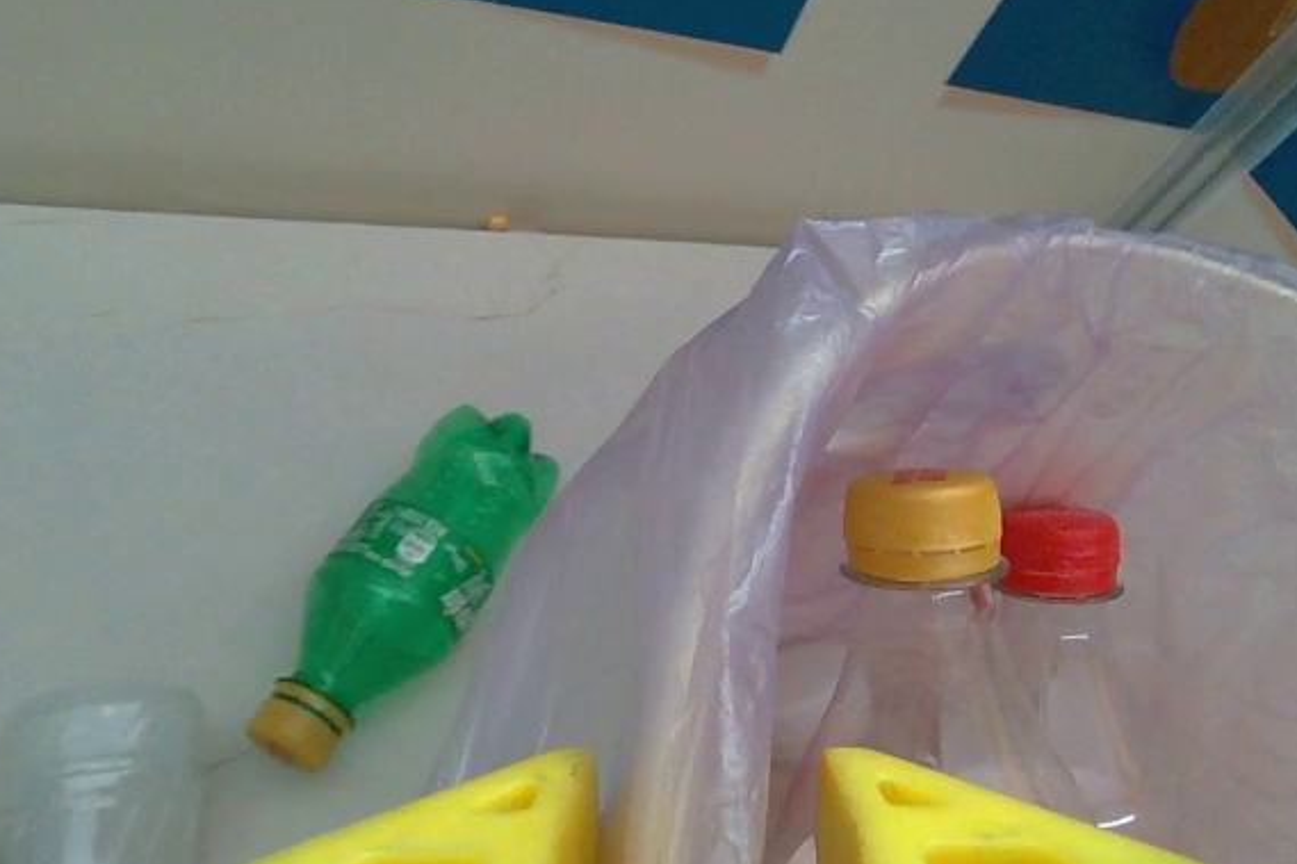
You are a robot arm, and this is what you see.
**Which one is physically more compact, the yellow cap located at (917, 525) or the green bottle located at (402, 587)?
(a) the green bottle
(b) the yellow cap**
b

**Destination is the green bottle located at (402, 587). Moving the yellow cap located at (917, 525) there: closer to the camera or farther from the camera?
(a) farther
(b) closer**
a

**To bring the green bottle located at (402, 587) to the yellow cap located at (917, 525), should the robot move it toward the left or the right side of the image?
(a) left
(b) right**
b

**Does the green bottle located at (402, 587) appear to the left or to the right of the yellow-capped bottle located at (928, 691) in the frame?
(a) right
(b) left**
b

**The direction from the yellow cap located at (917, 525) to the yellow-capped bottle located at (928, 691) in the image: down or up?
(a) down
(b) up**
a

